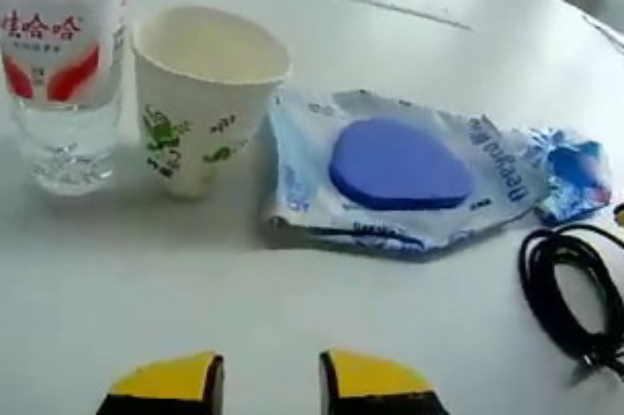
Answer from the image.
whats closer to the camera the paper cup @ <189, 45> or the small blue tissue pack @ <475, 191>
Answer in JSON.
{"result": "paper cup"}

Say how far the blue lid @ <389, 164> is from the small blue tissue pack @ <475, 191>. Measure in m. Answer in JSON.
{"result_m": 0.073}

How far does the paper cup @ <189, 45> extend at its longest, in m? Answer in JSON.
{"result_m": 0.088}

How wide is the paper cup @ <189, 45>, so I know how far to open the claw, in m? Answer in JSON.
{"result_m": 0.061}

